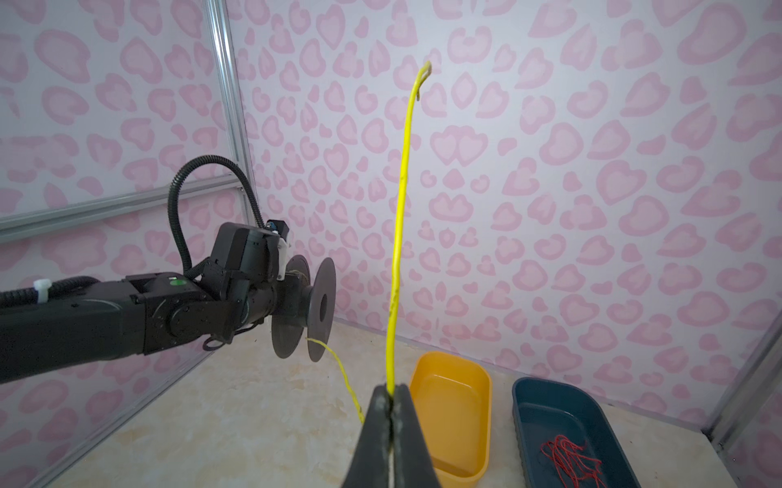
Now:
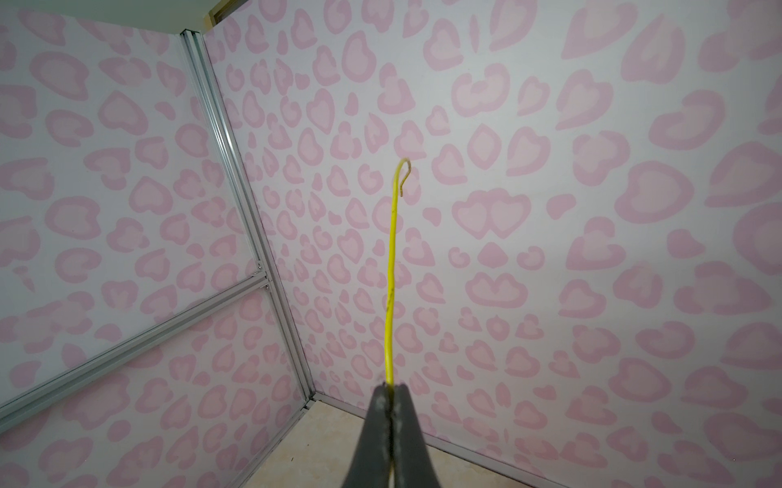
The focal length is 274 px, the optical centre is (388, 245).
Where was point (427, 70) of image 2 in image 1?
[433, 16]
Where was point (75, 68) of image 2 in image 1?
out of view
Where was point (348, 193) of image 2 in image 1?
[343, 110]
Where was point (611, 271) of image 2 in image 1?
[528, 197]
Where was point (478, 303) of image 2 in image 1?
[436, 217]
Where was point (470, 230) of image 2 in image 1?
[441, 157]
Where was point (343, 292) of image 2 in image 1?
[321, 202]
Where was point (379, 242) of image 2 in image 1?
[363, 158]
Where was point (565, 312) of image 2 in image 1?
[495, 226]
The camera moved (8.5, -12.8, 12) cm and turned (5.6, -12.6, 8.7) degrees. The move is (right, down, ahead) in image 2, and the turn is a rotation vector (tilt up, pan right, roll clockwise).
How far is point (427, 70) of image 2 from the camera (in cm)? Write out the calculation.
Same point in image 1: (433, 16)
Lens distortion: small, but non-square pixels can throw off triangulation
Depth ~ 42.7 cm
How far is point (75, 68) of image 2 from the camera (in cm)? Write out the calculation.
Same point in image 1: out of view, so can't triangulate
Depth ~ 48.7 cm
